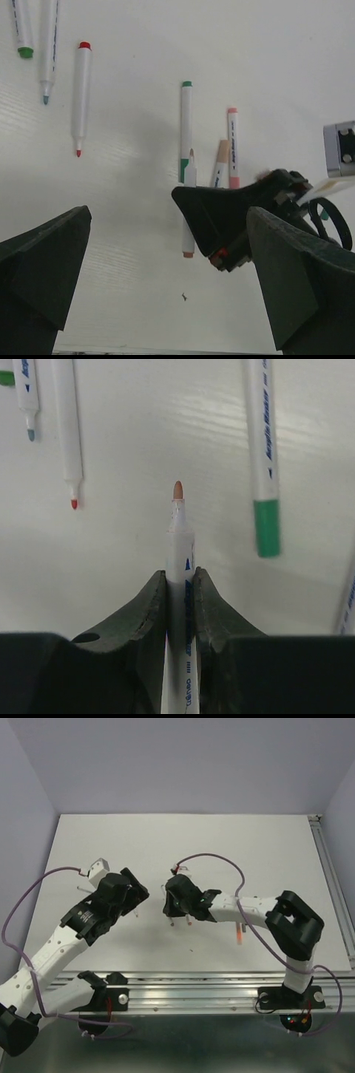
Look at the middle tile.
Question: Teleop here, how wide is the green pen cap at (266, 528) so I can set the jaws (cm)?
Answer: 1.3 cm

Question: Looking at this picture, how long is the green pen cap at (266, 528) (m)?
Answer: 0.030 m

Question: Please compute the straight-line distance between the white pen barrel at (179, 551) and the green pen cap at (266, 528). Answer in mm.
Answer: 59 mm

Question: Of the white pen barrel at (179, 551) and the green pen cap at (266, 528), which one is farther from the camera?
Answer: the green pen cap

